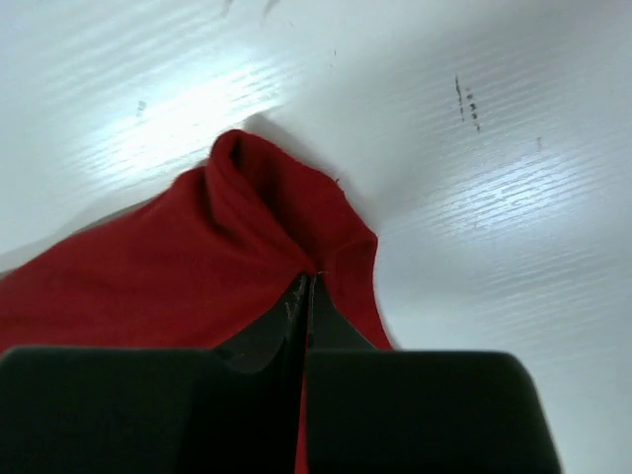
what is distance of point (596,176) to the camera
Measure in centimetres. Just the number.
15.1
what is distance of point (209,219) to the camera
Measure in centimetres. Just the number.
15.5
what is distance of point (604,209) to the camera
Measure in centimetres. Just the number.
15.7
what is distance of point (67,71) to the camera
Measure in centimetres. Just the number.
14.1
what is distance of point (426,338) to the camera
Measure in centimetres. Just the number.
18.9
